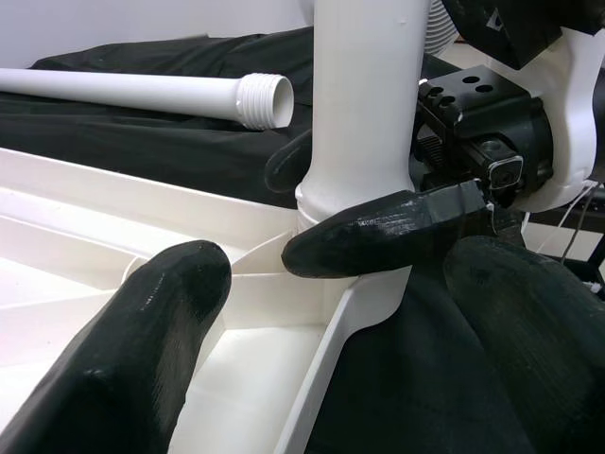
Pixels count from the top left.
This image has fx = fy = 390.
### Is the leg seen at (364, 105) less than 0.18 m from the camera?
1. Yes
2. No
1. Yes

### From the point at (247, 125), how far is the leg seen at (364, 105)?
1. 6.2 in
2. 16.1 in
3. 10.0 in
3. 10.0 in

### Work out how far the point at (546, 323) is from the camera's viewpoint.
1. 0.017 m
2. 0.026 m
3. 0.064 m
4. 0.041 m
3. 0.064 m

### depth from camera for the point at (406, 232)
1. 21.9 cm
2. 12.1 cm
2. 12.1 cm

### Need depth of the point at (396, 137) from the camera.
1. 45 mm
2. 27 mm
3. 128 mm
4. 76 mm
3. 128 mm

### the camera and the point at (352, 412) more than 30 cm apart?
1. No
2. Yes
1. No

